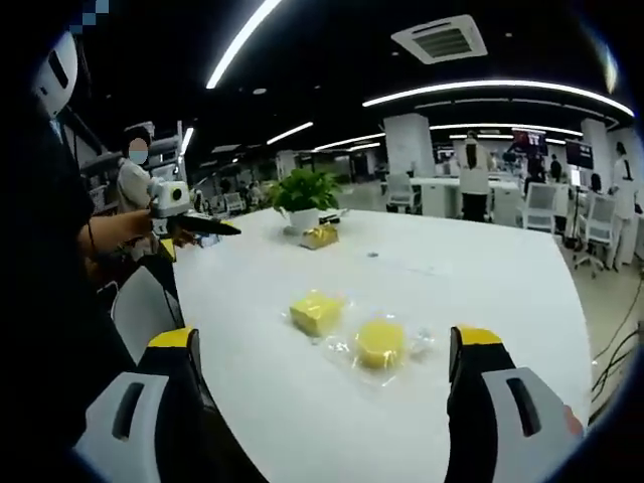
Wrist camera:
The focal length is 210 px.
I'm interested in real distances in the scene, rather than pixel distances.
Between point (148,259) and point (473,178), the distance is 10 ft.
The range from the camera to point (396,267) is 2 ft.
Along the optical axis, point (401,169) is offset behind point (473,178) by 10 ft.
